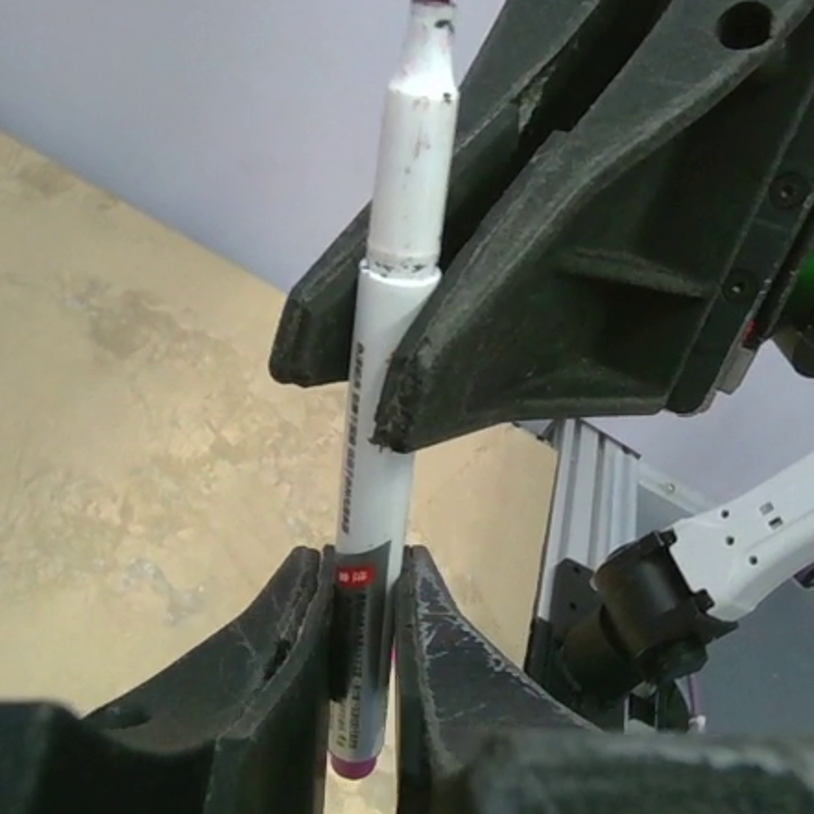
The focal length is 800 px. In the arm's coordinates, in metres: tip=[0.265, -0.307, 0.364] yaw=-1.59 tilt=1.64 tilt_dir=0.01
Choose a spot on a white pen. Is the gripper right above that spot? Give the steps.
White pen: at (399, 272)
Where the gripper would land: (368, 561)
Offset right in the picture ≈ -0.022 m, after correcting for the viewing angle (in raw pixels, the point is right of the landing spot)
Offset up in the picture ≈ -0.006 m, after correcting for the viewing angle (in raw pixels, the point is above the landing spot)
Picture right, in the arm's axes = (cos(yaw), sin(yaw)) = (cos(-1.59), sin(-1.59)) = (-0.019, -1.000)
Picture up, in the arm's axes = (-sin(yaw), cos(yaw)) = (1.000, -0.019)
Move = offset right × picture right + offset up × picture up = -0.022 × (-0.019, -1.000) + (-0.006) × (1.000, -0.019) = (-0.006, 0.022) m
Target = tip + move = (0.265, -0.307) + (-0.006, 0.022) = (0.259, -0.285) m
Length of the move = √((-0.006)² + 0.022²) = 0.023 m
Lined up (within 0.02 m)? 0.023 ≥ 0.02, so no
